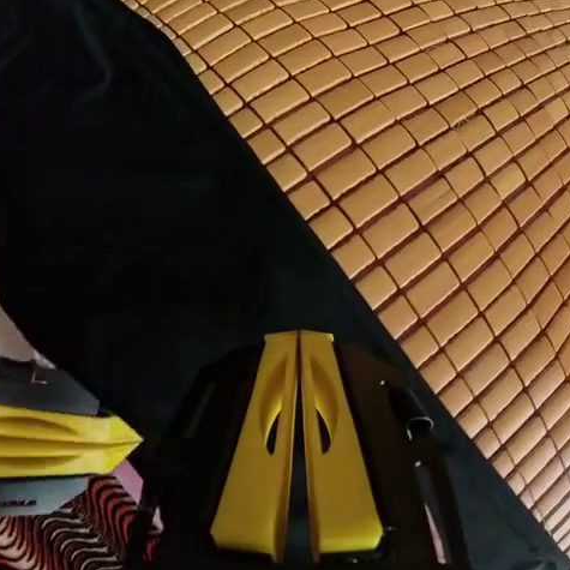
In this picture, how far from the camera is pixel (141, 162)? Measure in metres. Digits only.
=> 0.219
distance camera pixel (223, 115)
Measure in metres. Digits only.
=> 0.230
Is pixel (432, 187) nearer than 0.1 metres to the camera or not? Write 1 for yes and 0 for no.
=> 0
